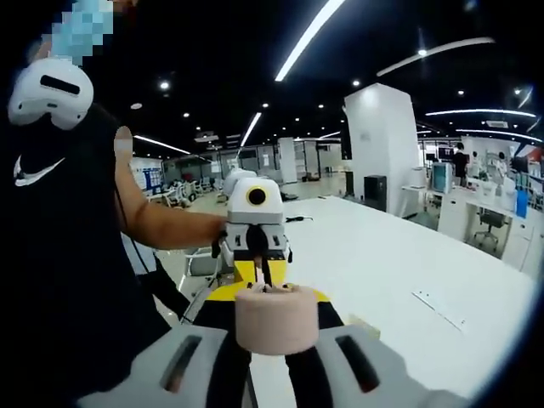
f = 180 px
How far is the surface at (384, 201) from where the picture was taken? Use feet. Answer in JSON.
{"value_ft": 8.5}
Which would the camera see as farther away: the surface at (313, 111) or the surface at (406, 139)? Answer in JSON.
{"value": "surface at (313, 111)"}
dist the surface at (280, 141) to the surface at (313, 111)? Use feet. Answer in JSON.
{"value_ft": 6.1}
